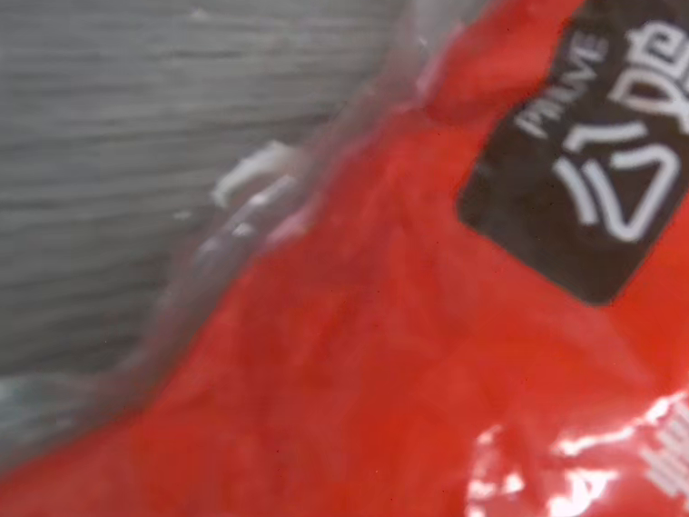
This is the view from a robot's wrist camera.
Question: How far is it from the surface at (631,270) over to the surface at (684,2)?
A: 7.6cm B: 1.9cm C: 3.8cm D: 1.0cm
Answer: C: 3.8cm

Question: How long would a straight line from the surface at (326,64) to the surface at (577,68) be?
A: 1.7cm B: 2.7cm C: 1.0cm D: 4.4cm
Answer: D: 4.4cm

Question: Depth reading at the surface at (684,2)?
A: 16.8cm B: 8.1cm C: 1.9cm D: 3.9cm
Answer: B: 8.1cm

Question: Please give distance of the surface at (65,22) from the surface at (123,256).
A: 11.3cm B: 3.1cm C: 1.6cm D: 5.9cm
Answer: B: 3.1cm

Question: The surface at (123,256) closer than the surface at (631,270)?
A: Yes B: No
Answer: B: No

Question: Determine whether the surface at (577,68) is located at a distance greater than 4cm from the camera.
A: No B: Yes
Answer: B: Yes

